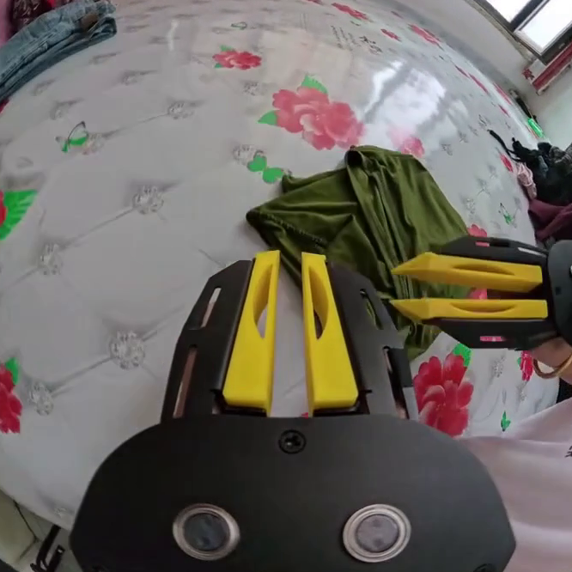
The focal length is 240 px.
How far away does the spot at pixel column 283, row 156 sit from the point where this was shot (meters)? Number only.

0.271

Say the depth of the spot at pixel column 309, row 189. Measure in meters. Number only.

0.253

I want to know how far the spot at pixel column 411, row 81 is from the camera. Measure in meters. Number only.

0.431

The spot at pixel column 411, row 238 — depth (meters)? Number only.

0.267

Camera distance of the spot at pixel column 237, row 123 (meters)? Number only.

0.265

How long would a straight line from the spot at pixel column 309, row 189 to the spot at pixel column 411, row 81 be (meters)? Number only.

0.553

